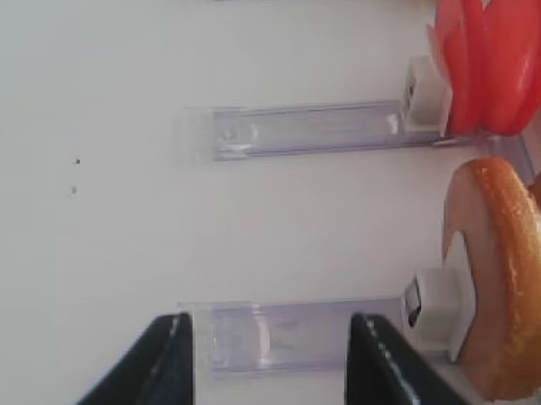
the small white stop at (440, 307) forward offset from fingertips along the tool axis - 148 millimeters
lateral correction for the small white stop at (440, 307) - right
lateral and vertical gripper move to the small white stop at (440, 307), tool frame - 73 millimeters to the right, 84 millimeters down
